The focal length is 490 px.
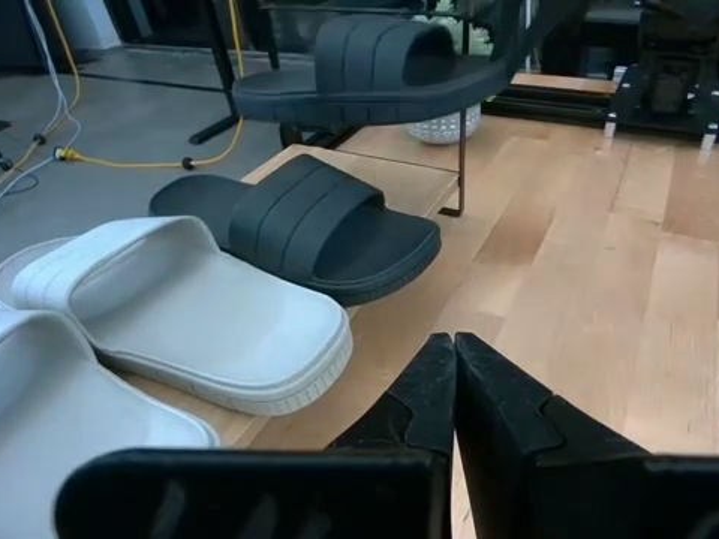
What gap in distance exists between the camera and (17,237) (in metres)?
2.374

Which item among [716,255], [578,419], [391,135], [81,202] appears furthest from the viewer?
[81,202]

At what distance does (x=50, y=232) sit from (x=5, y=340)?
2.481 metres

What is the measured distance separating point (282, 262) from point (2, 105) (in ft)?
15.571

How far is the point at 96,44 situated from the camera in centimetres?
500.1

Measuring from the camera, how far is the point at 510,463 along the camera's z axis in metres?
0.061

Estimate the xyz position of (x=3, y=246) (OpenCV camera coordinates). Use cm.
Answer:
(-159.7, -10.3, 232.4)

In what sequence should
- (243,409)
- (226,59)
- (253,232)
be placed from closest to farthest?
(243,409) → (253,232) → (226,59)

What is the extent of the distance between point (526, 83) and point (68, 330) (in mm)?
689

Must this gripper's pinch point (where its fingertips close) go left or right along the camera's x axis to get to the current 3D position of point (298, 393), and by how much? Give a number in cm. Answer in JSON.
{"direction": "left", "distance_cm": 5.1}

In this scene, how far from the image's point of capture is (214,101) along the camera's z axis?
3.659m

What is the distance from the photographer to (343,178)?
35.5cm

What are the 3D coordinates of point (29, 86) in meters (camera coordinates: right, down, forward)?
(-2.782, -1.552, 4.358)

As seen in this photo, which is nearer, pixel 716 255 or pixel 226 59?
pixel 716 255

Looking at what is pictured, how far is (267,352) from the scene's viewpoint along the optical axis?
0.269 meters

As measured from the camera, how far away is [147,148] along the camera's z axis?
9.994 feet

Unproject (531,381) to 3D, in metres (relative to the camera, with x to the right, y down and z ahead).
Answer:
(0.028, 0.018, 0.077)

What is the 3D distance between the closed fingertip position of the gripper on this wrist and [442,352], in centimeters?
1.8

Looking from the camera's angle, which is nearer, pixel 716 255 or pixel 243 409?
pixel 243 409

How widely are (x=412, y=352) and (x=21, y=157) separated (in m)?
3.580

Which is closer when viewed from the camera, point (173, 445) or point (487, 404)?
point (487, 404)

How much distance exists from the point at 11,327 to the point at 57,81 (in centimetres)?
496.8

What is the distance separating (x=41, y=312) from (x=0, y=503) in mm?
91

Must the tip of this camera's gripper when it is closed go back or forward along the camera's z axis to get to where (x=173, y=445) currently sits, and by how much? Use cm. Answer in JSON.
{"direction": "forward", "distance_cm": 12.1}

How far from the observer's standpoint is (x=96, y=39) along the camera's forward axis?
16.407ft

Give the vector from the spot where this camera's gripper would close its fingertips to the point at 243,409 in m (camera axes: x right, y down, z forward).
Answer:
(-0.080, 0.052, 0.148)

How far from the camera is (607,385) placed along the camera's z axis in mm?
303
